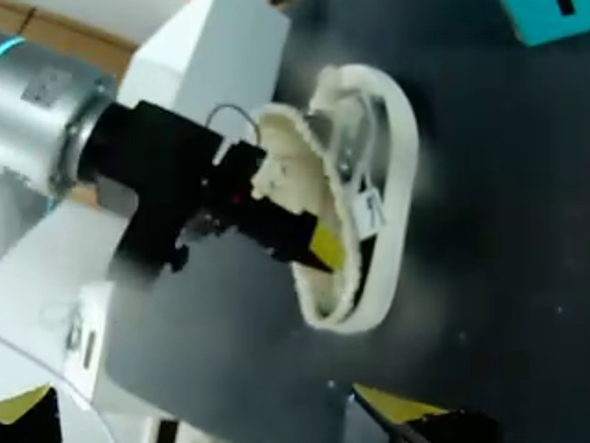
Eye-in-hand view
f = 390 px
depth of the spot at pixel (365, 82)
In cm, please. 35.1 centimeters.
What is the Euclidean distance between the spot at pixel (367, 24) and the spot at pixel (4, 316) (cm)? 156.2 centimeters.
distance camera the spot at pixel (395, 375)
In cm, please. 29.3 centimeters.
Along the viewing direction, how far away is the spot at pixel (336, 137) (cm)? 29.9 centimeters.
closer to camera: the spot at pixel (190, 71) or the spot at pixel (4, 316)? The spot at pixel (190, 71).
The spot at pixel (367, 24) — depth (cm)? 45.6 centimeters.
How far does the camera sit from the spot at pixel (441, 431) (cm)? 7.3 centimeters.
